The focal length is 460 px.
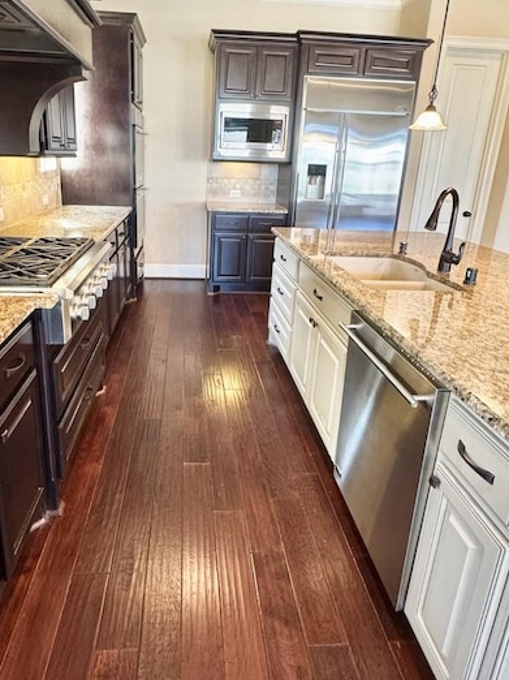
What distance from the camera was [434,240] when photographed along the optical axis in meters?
3.19

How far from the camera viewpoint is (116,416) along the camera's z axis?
2.58 metres

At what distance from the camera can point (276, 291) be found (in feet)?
10.8

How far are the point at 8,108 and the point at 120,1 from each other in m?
3.13

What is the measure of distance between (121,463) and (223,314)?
7.17 feet

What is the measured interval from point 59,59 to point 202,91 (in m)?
2.93

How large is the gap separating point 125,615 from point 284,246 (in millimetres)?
2204

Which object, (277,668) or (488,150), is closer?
(277,668)

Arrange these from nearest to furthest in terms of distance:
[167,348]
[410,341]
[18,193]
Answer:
[410,341] → [18,193] → [167,348]

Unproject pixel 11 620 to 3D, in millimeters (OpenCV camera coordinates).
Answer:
(-790, 890, 1511)

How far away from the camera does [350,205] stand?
182 inches

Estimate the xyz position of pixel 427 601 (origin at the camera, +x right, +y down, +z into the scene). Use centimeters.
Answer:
(47, 71, 141)

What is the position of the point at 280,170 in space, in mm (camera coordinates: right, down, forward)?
(269, -1881, 4868)

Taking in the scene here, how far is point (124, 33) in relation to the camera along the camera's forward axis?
3.31 m

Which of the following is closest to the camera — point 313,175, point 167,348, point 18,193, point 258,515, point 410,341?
point 410,341

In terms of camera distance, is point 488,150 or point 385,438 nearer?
point 385,438

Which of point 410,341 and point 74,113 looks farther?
point 74,113

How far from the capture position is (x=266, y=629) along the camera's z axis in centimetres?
159

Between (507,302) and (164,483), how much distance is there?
5.31ft

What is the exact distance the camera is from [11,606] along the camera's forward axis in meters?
1.55

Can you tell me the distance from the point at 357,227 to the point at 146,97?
261cm

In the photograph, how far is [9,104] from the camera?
2.04 meters

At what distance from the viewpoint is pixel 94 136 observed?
3533mm
